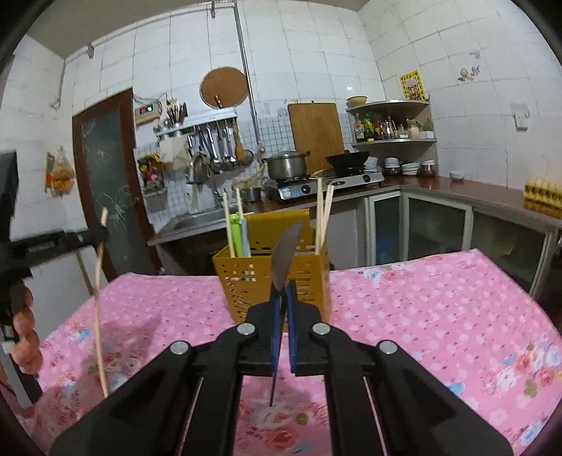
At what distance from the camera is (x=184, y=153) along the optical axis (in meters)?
1.266

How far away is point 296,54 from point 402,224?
1609 millimetres

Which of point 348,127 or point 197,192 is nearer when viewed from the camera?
point 197,192

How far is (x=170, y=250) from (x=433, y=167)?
6.352 ft

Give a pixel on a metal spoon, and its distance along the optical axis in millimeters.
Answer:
(286,253), 113 millimeters

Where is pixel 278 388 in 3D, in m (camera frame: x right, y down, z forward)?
(-0.004, 0.182, 0.201)

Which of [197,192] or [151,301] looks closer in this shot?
[151,301]

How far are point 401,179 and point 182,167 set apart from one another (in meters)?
1.608

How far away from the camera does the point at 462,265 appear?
326 mm

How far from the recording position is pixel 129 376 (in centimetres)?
20.7

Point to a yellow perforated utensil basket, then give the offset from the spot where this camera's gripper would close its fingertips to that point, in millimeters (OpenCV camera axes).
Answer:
[253,277], offset (-38, 25, 150)

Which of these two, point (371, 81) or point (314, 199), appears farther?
point (371, 81)

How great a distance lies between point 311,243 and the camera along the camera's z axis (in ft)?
1.064

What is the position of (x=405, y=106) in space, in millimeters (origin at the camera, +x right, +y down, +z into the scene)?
(1009, -1014, 1340)

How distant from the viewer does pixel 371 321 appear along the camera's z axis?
27.5 centimetres

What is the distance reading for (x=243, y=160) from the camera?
4.724ft

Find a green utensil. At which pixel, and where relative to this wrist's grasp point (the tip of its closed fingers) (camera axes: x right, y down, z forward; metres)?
(239,235), offset (-0.068, -0.029, 0.210)

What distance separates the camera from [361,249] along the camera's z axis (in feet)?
4.364

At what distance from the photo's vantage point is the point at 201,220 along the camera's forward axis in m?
1.182
